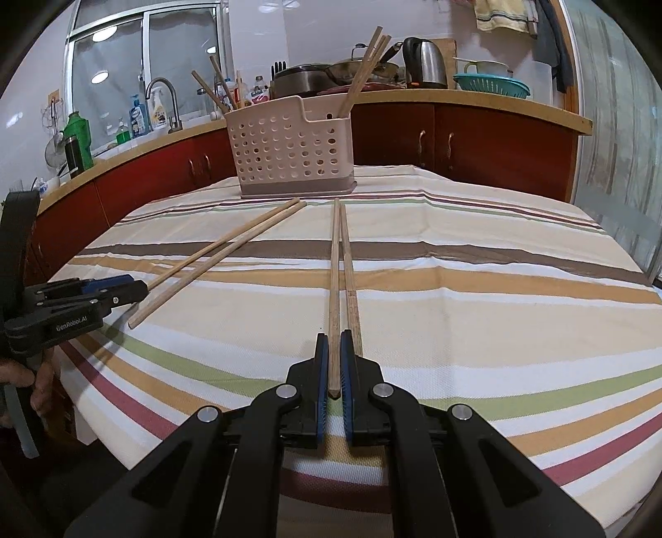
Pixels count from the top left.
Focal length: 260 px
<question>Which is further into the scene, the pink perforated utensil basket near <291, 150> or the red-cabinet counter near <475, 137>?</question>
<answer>the red-cabinet counter</answer>
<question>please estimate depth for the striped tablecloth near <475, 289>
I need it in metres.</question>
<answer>approx. 0.153 m</answer>
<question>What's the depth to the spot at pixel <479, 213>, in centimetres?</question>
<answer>approx. 25.4 cm</answer>
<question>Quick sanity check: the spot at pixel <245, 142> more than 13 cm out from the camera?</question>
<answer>yep</answer>
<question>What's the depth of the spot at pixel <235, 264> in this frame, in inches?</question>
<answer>approx. 8.4 in</answer>
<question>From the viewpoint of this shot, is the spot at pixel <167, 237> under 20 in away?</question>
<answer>yep</answer>
